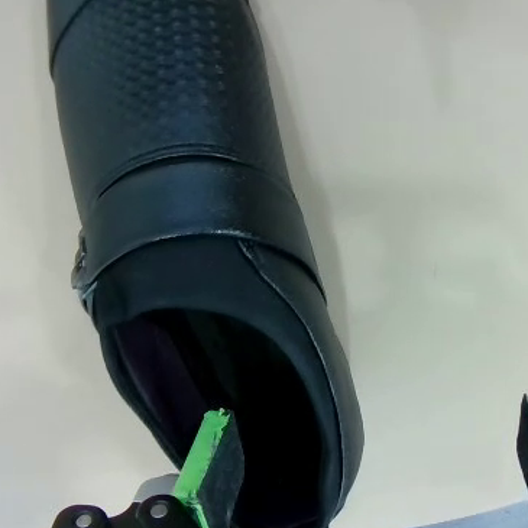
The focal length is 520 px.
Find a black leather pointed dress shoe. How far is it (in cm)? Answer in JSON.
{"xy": [197, 281], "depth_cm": 12.6}
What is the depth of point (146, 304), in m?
0.12
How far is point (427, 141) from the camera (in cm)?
21.6
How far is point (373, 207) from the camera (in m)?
0.22
